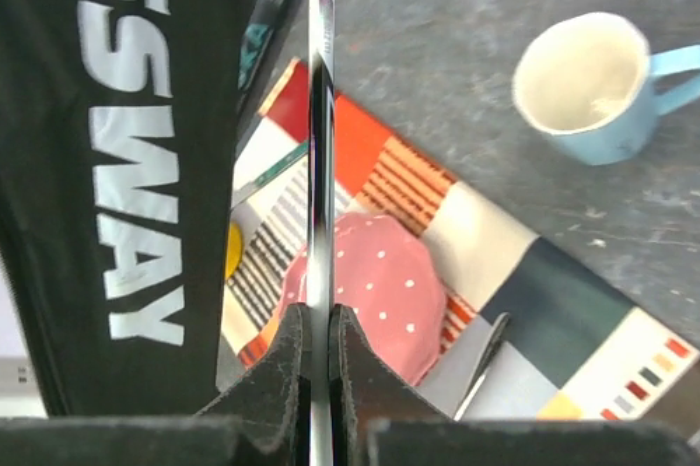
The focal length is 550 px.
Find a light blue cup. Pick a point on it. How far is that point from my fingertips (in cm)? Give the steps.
Where the fingertips would meet: at (325, 318), depth ≈ 14.9 cm
Light blue cup: at (584, 79), depth ≈ 38.5 cm
Ahead = object depth - fingertip depth = 38.5 - 14.9 = 23.6 cm
Right of the fingertips ≈ 18.1 cm
Down from the fingertips ≈ -13.6 cm
Total distance = √(ahead² + right² + down²) = √(23.6² + 18.1² + (-13.6)²) = 32.7 cm
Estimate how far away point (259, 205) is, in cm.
67.6
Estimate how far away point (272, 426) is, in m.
0.074
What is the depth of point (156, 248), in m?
0.311
